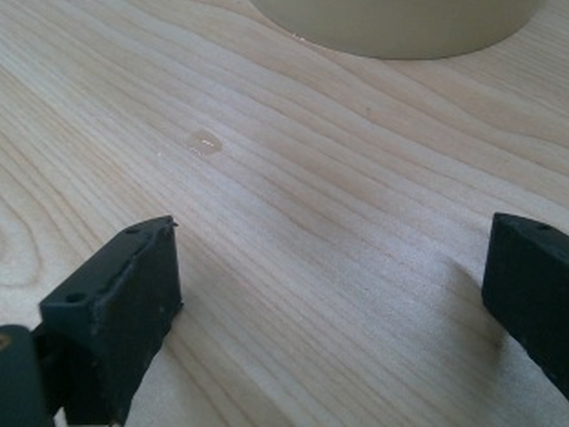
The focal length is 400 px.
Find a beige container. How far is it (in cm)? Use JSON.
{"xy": [378, 22], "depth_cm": 13.3}
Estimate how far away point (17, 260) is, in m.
0.106
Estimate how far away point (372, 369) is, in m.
0.094
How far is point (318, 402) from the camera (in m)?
0.090
